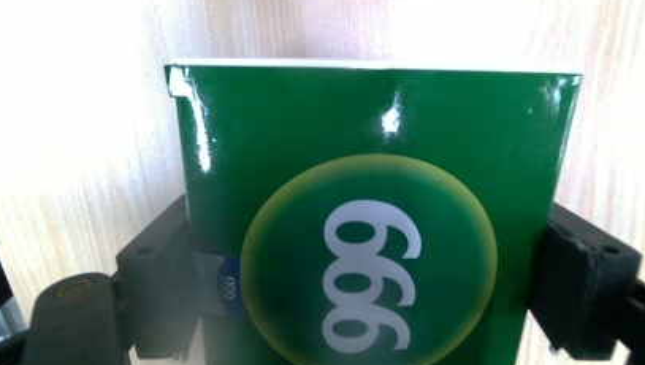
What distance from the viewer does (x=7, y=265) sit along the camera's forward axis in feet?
0.57

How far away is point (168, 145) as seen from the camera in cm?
15.3

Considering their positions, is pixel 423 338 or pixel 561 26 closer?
pixel 423 338

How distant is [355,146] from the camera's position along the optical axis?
67 mm

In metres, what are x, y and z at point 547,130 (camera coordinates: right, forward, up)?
(0.043, 0.065, 0.010)

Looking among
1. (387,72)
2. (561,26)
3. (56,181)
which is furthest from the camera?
(56,181)

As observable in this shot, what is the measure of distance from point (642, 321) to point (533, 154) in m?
0.03

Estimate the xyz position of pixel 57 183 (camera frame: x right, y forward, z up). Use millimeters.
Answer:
(-123, 160, 0)

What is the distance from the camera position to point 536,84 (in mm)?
62

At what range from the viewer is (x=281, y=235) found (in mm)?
72

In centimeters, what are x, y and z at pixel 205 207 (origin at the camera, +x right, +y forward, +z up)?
(-2.4, 7.2, -0.5)

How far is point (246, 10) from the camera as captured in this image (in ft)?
0.45

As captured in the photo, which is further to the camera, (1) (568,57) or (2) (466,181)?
(1) (568,57)

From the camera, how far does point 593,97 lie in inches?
5.60

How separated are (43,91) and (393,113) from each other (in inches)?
6.24

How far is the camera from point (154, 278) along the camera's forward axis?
2.56 inches

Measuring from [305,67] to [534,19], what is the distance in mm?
121

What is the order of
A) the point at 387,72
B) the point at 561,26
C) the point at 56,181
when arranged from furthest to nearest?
1. the point at 56,181
2. the point at 561,26
3. the point at 387,72

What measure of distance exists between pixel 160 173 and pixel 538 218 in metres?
0.15

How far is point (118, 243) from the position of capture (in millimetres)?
170

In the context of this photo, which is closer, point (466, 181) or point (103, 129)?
point (466, 181)

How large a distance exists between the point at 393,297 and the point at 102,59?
0.15m

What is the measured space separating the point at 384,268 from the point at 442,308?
0.055 feet
